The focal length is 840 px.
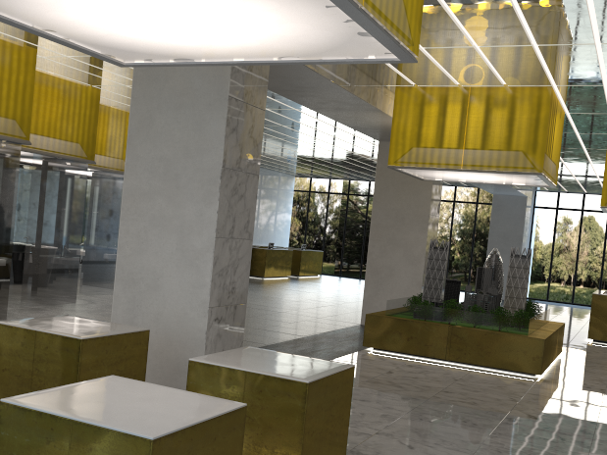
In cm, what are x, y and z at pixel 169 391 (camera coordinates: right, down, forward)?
(-109, 135, 677)

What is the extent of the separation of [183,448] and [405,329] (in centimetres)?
1393

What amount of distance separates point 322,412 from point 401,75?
1077 centimetres

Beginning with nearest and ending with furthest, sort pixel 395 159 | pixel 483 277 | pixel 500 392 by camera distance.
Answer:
1. pixel 500 392
2. pixel 395 159
3. pixel 483 277

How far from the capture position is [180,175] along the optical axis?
12.1 meters

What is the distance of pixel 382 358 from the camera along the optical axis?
61.5ft

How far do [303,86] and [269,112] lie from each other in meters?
8.04

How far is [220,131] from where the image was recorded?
11.9 meters

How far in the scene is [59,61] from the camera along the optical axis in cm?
1839

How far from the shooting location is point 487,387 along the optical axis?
16509 millimetres

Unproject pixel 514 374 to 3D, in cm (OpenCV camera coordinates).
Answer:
(426, 308, 1881)

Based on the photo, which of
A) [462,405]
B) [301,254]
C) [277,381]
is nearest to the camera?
[277,381]

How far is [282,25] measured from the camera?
665 cm

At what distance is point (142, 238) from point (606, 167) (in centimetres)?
1969

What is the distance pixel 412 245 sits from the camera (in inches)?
984

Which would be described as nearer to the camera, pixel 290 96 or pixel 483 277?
pixel 290 96

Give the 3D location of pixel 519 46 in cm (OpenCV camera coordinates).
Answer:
(342, -295, 1481)

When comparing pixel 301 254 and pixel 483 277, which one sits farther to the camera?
pixel 301 254

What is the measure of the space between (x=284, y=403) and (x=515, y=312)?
13.0 metres

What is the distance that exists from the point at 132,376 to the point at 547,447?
5.69m

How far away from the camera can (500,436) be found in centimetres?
1233

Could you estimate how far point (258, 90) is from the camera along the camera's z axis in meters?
12.8

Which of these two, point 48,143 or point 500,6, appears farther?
point 48,143
